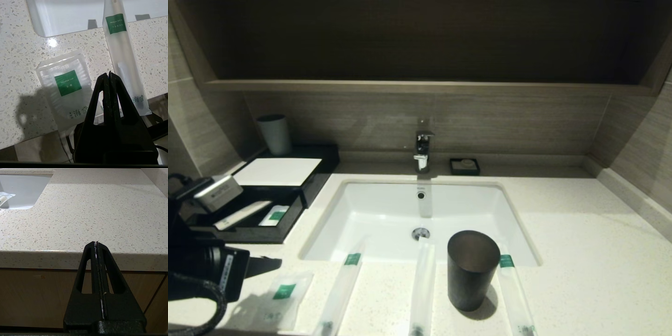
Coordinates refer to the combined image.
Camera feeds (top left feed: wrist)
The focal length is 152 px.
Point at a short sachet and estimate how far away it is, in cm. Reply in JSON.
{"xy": [65, 84], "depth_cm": 20.2}
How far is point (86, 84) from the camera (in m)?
0.206
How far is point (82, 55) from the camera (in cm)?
21.2
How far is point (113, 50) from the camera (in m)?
0.226
